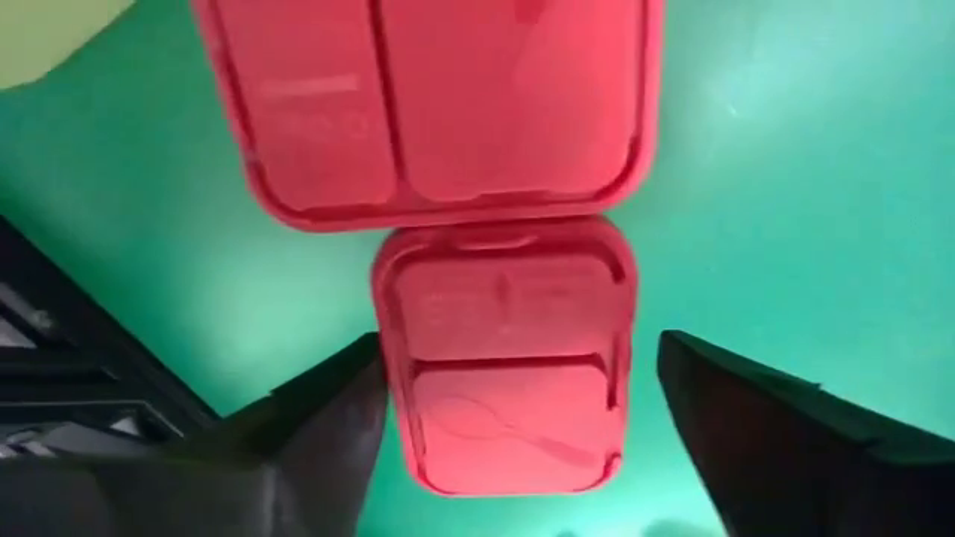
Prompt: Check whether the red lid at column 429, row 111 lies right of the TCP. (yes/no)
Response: no

